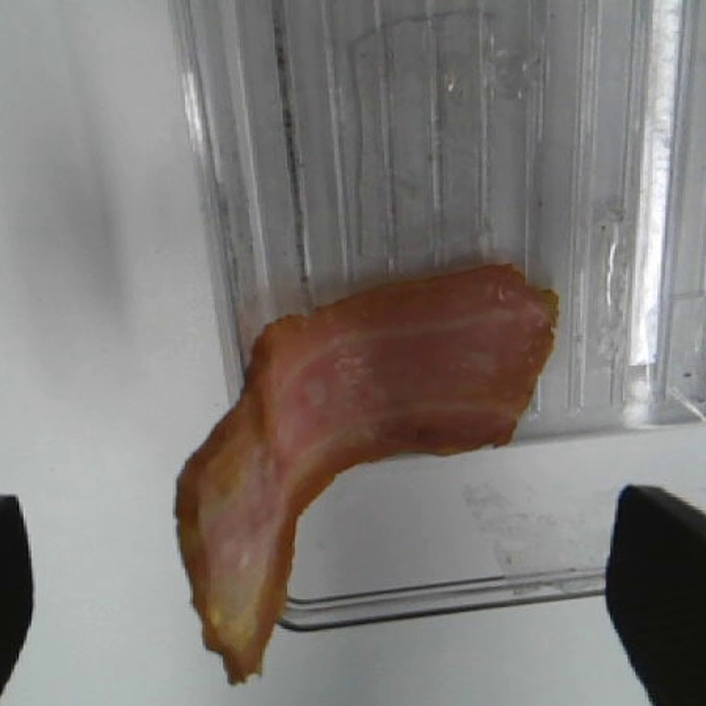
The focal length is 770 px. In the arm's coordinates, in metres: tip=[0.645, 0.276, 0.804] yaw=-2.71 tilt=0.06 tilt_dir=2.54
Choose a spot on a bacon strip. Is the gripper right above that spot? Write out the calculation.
Bacon strip: pixel (353, 408)
Where the gripper would land: (306, 377)
Gap right in the picture: about 0.011 m
Gap up in the picture: about -0.012 m
Picture right, in the arm's axes = (cos(yaw), sin(yaw)) = (cos(-2.71), sin(-2.71)) = (-0.908, -0.418)
Picture up, in the arm's axes = (-sin(yaw), cos(yaw)) = (0.418, -0.908)
Move = gap right * picture right + gap up * picture up = 0.011 * (-0.908, -0.418) + (-0.012) * (0.418, -0.908) = (-0.015, 0.006) m
New position = tip + move = (0.645, 0.276) + (-0.015, 0.006) = (0.630, 0.282) m
Length of the move = sqrt((-0.015)^2 + 0.006^2) = 0.016 m
Lined up (within 0.02 m)? 0.016 < 0.02, so yes
